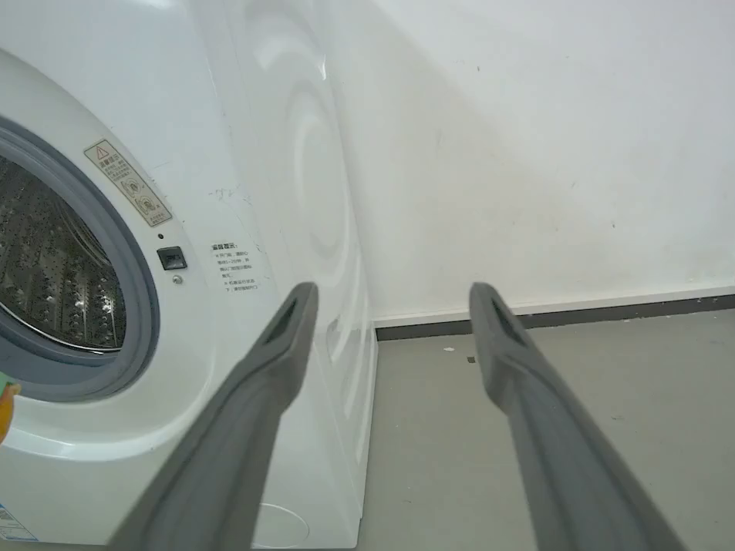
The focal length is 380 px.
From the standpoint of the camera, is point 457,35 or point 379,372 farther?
point 379,372

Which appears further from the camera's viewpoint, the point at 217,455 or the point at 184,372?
the point at 184,372

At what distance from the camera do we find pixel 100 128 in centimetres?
31.3

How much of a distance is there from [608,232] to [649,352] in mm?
273

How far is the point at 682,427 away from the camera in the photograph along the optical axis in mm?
613

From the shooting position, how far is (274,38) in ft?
1.344

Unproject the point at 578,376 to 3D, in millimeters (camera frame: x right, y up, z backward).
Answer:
(435, -208, -758)

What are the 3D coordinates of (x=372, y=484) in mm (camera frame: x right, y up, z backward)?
(9, -354, -641)

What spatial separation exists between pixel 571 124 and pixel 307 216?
1.915 feet

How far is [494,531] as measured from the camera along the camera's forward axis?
53.7cm

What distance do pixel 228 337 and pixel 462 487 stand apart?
468 mm

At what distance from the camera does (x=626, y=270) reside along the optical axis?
83.2 cm

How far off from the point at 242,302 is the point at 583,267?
2.545 ft

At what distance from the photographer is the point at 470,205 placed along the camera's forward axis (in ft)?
2.636

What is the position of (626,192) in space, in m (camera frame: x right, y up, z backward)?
(0.544, 0.175, -0.762)

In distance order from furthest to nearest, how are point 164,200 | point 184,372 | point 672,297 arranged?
point 672,297 > point 184,372 > point 164,200

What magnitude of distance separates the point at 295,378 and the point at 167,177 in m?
0.279

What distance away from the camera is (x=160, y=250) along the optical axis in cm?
35.7

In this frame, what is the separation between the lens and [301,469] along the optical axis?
1.492ft

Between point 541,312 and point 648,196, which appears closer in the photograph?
point 648,196

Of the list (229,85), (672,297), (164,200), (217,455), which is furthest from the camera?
(672,297)

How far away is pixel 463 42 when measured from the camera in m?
0.677

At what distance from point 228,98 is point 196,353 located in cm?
25.9
